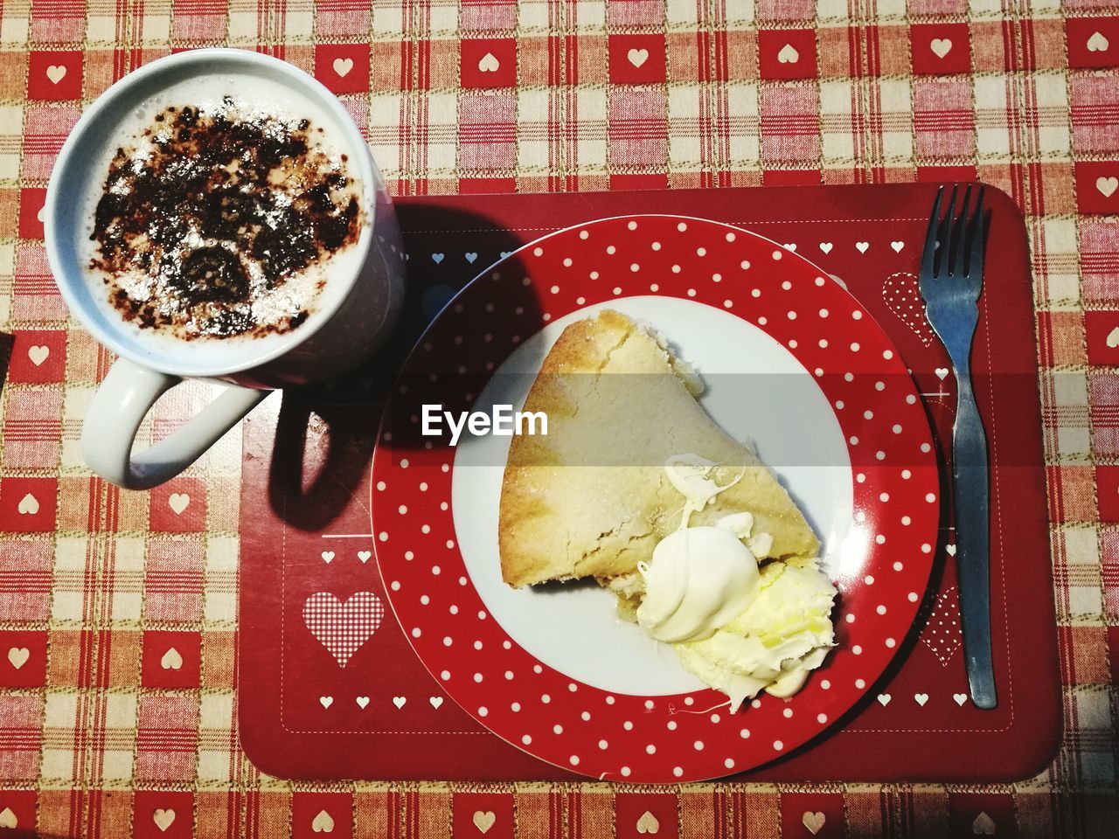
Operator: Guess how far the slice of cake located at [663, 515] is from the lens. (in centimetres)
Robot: The slice of cake located at [663, 515] sits about 39.5 centimetres away.
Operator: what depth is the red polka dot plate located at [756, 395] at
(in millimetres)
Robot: Looks like 411 millimetres.
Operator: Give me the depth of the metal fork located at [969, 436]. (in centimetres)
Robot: Depth: 41.1 centimetres.
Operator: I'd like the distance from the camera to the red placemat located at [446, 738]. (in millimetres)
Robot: I'd say 418 millimetres.
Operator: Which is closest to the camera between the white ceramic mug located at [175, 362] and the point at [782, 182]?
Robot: Should be the white ceramic mug located at [175, 362].
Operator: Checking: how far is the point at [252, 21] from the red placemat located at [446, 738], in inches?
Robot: approx 11.1 inches
